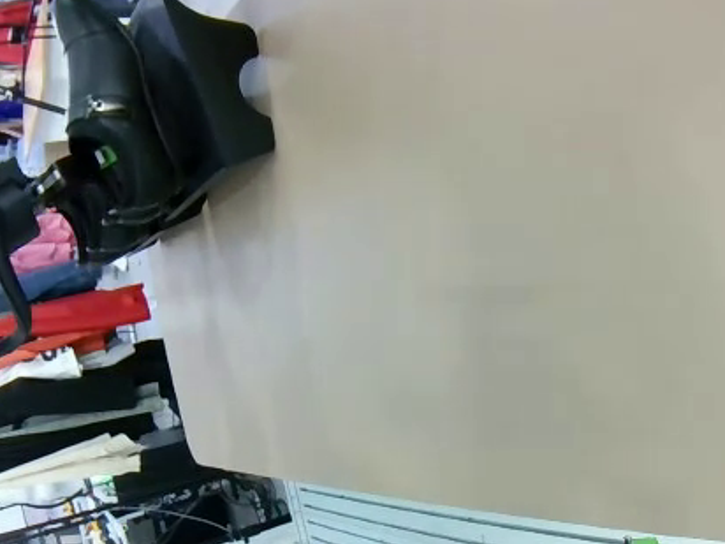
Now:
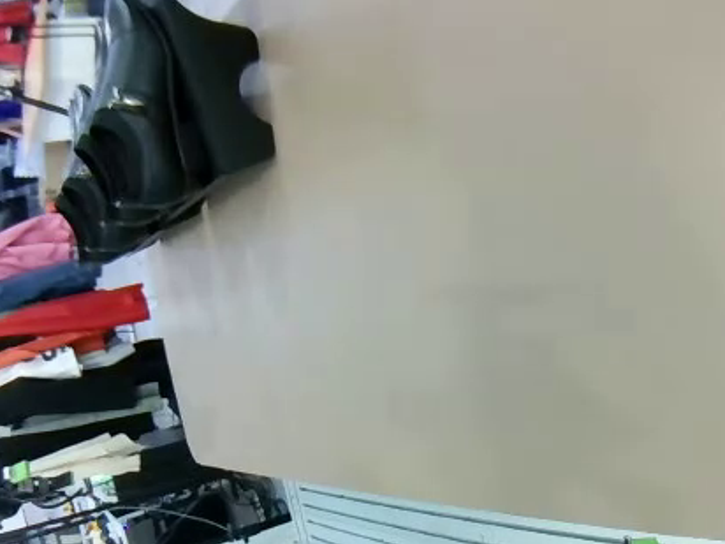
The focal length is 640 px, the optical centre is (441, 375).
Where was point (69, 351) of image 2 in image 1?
[69, 351]
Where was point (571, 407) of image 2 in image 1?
[571, 407]
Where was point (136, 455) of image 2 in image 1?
[136, 455]
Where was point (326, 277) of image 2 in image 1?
[326, 277]
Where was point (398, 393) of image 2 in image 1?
[398, 393]
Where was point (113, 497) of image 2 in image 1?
[113, 497]
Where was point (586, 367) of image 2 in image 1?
[587, 366]
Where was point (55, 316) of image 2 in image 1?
[55, 316]
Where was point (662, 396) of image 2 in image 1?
[663, 396]
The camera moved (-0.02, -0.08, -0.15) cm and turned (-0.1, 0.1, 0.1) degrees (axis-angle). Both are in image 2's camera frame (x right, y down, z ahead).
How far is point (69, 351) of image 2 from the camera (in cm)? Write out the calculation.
Match in image 1: (69, 351)
Lens distortion: too large to triangulate
Depth by eye ~ 180.9 cm
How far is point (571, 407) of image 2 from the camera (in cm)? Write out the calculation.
Match in image 1: (571, 407)
Lens distortion: small
Corrected for the turn = (571, 407) rotated by (0.1, -0.1, -0.1) degrees = (570, 406)
Disparity in x = 570 - 571 = -1 px, too small to triangulate
Depth by eye ~ 42.6 cm
